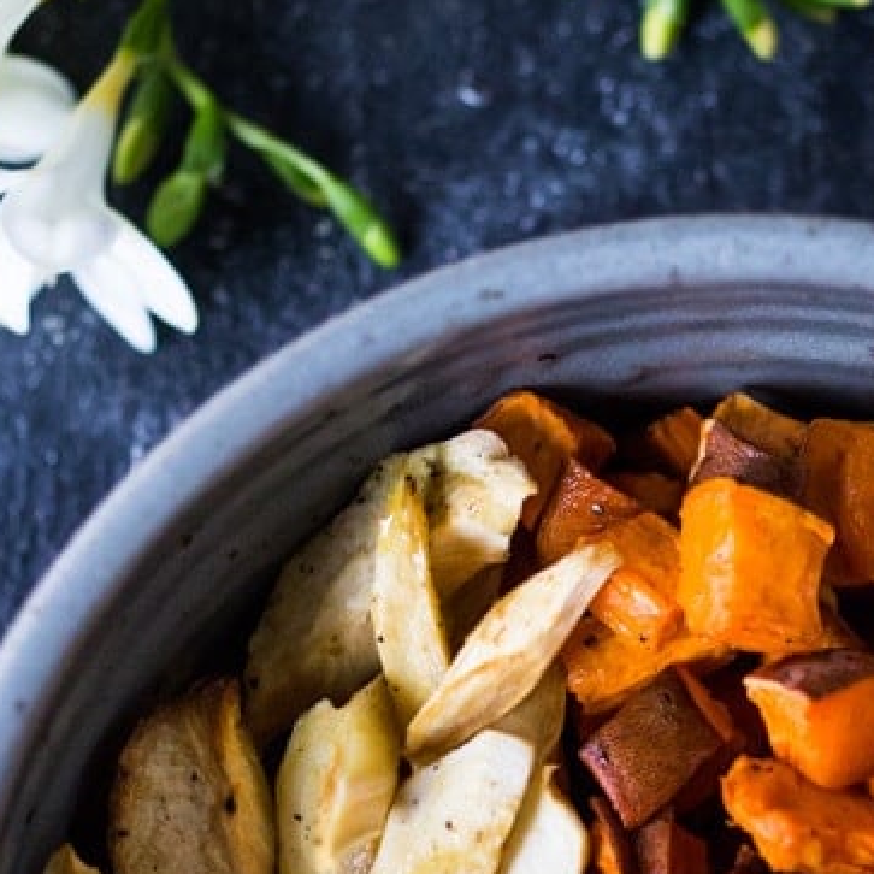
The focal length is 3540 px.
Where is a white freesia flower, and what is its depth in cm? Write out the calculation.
Position in the image: (68, 229)
Edge pixels: (27, 169), (143, 347)
Size in the image = sqrt((143 - 27)**2 + (347 - 169)**2) = 212 px
True size ~ 3.3 cm
Distance = focal length * true size / size in the image = 3540 * 3.3 / 212 = 55.1 cm
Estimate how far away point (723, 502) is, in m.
0.487
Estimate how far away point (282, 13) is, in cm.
58.1
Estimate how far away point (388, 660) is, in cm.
51.1
